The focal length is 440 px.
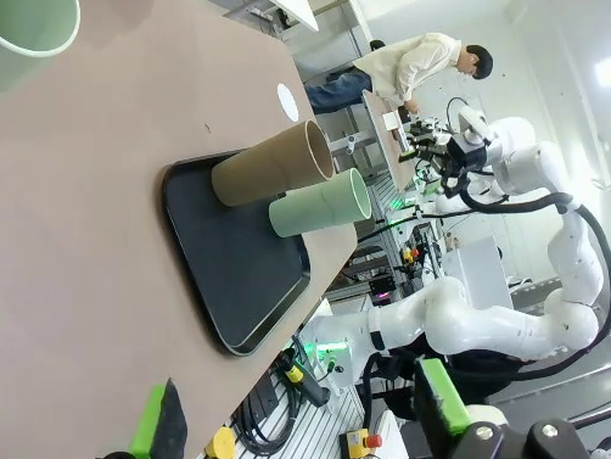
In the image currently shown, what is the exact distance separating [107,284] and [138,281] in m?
0.04

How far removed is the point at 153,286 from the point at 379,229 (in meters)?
2.04

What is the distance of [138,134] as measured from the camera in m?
0.49

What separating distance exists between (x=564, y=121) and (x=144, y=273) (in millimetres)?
4743

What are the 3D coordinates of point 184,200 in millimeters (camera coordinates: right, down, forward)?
(-153, -37, 542)

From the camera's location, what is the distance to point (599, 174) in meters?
3.54

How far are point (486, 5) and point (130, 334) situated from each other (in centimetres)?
488.4

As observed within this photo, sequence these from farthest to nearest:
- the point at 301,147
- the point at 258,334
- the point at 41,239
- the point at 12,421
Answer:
1. the point at 258,334
2. the point at 301,147
3. the point at 41,239
4. the point at 12,421

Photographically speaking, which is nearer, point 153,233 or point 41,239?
point 41,239

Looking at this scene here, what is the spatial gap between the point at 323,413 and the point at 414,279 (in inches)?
67.27

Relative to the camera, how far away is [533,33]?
13.129ft

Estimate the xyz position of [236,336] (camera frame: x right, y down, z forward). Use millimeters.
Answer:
(-90, 140, 561)

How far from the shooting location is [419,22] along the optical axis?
4162 millimetres

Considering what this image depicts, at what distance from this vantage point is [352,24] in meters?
3.94

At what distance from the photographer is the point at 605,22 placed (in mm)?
2592

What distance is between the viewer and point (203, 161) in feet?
1.93

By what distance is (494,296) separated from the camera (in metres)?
2.49

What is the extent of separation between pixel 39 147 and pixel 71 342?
7.00 inches

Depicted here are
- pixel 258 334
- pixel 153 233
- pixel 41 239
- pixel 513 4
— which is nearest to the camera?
pixel 41 239

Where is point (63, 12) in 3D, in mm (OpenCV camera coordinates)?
(-148, -132, 218)

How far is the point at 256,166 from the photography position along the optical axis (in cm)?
57.1

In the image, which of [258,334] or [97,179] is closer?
[97,179]
